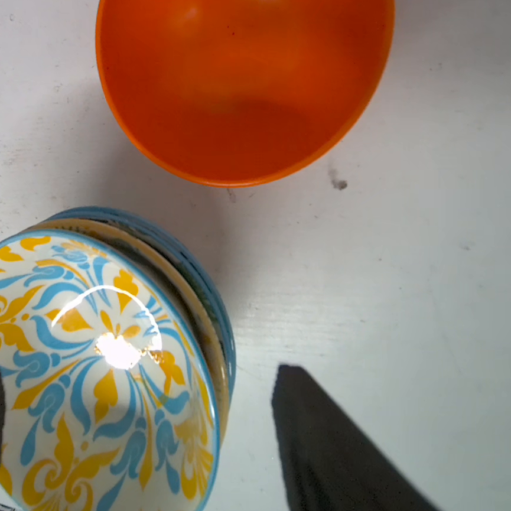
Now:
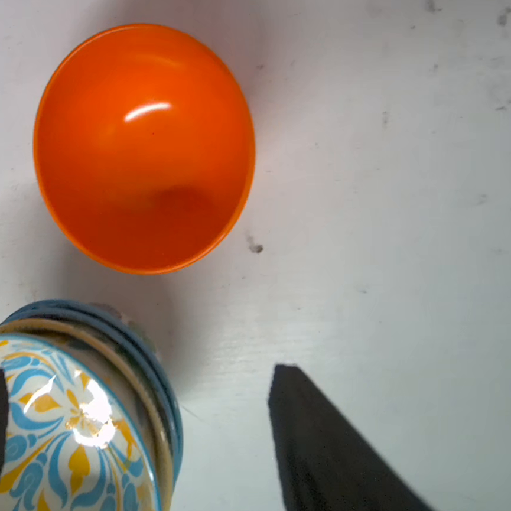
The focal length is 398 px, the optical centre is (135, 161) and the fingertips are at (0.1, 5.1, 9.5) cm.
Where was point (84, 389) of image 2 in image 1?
[121, 311]
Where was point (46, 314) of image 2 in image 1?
[90, 216]
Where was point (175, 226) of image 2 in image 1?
[258, 135]
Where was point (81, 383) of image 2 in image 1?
[118, 304]
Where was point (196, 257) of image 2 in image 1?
[279, 174]
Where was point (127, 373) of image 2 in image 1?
[183, 293]
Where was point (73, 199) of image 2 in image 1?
[138, 87]
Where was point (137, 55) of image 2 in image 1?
out of view
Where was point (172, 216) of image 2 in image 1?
[256, 123]
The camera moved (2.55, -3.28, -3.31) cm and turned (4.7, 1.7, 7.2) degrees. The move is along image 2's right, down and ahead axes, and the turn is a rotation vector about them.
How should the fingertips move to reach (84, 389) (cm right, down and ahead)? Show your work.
In image 1: (121, 311)
Lens distortion: small
Corrected for the turn = (121, 311) rotated by (-4.7, -1.7, -7.2) degrees = (130, 351)
Disparity in x = 130 − 84 = 46 px
Pixels from centre = 130 − 135 = -5 px
Depth = (focal length × move right − pixels from centre × move ahead) / disparity = (398 × 2.55 − (-5) × (-3.31)) / 46 = (1014.9 − 16.55) / 46 = 998.35 / 46 = 21.7 cm
Right of the camera ≈ -2.8 cm
Down from the camera ≈ 11.6 cm
Offset = (right, down, depth) − fingertips = (-2.8, 11.6, 21.7) − (0.1, 5.1, 9.5) = (-2.9, 6.5, 12.2) cm
Would closing now pinch that exact spot? no
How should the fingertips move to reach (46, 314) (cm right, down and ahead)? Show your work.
In image 1: (90, 216)
Lens distortion: small, but non-square pixels can throw off triangulation
Estimated depth ≈ 20.1 cm
Right of the camera ≈ -4.5 cm
Down from the camera ≈ 7.2 cm
Offset = (right, down, depth) − fingertips = (-4.5, 7.2, 20.1) − (0.1, 5.1, 9.5) = (-4.6, 2.1, 10.6) cm
Would closing now pinch that exact spot? no
